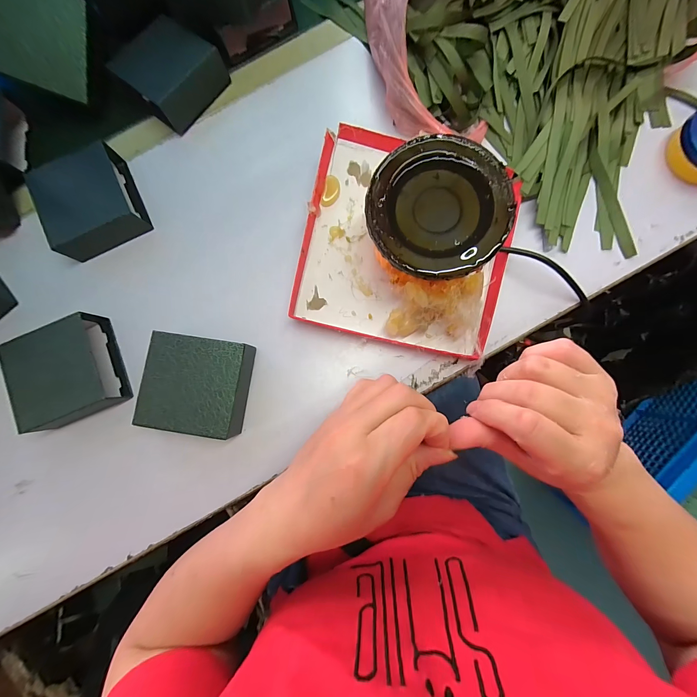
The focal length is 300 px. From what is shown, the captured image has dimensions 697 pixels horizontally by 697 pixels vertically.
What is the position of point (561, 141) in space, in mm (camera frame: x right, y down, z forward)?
(212, -206, 299)

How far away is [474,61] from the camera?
12.65 inches

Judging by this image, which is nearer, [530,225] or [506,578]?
[506,578]

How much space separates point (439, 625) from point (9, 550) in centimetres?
53.5

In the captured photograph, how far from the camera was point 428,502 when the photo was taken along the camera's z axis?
362mm

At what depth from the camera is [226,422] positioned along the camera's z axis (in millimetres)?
274

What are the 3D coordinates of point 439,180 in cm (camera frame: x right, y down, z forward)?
(7.6, -14.1, 25.1)

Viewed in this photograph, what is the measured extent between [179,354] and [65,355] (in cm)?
12.1

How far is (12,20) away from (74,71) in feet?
0.175

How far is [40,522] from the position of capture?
406 millimetres

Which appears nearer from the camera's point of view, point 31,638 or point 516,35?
point 516,35

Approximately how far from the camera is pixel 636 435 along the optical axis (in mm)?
637

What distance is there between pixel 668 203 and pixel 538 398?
0.313 m

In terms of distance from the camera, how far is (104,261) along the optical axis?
13.36 inches

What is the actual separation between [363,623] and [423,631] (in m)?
0.038

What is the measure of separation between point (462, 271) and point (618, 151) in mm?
253

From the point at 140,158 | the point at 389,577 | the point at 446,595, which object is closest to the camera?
the point at 446,595

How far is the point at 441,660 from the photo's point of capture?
171 mm

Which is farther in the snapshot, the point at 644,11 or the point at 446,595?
the point at 644,11

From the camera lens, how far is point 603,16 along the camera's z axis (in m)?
0.308

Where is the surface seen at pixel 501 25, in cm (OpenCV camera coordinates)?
(16.1, -34.1, 31.7)

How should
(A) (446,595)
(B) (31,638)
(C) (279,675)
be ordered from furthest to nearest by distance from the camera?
1. (B) (31,638)
2. (A) (446,595)
3. (C) (279,675)

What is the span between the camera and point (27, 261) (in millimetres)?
336
